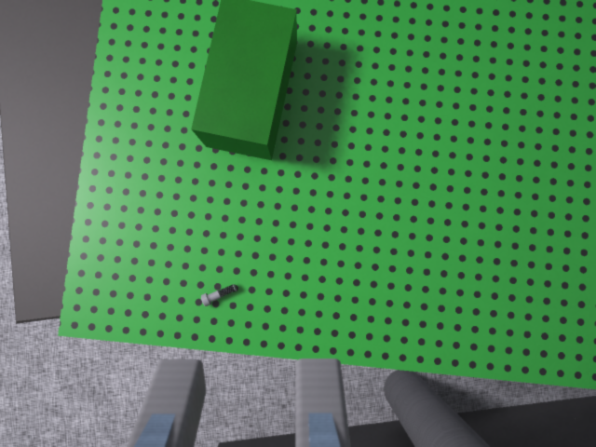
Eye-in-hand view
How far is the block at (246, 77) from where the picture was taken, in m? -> Roughly 0.307 m from the viewpoint.
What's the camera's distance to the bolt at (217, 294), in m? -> Estimated at 0.337 m.
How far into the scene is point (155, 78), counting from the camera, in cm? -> Close to 35.8 cm.
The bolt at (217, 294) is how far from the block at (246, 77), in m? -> About 0.154 m, straight-line.
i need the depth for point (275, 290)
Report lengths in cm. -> Somewhere near 34.5 cm.
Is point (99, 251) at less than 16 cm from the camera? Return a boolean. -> False
